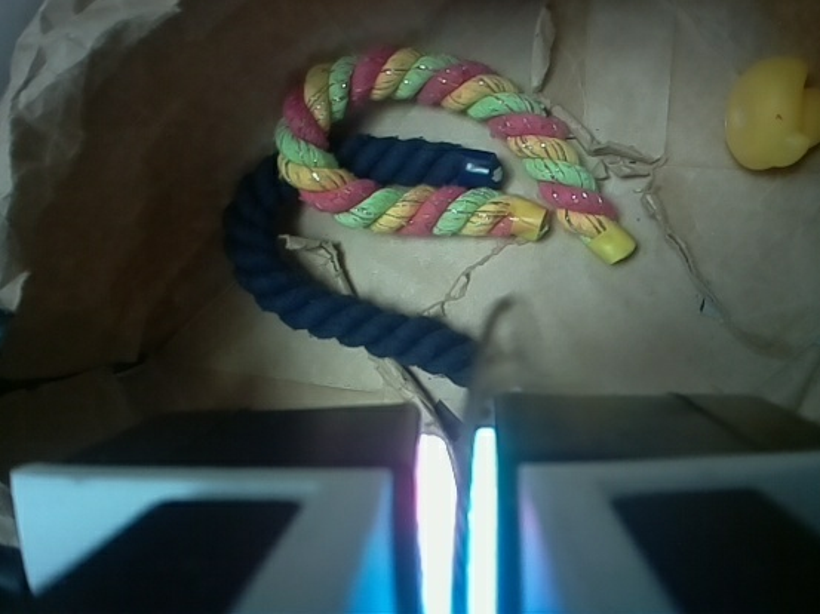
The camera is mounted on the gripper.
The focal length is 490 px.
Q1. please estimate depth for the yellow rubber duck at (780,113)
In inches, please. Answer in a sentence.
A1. The yellow rubber duck at (780,113) sits 5.5 in from the camera.

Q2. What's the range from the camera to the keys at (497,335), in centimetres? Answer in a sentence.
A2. Relative to the camera, the keys at (497,335) sits at a depth of 18.2 cm.

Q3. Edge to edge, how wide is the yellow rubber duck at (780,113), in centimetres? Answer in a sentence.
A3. Edge to edge, the yellow rubber duck at (780,113) spans 3.1 cm.

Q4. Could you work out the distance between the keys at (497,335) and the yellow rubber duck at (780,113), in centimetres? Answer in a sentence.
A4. The segment joining the keys at (497,335) and the yellow rubber duck at (780,113) has a length of 11.6 cm.

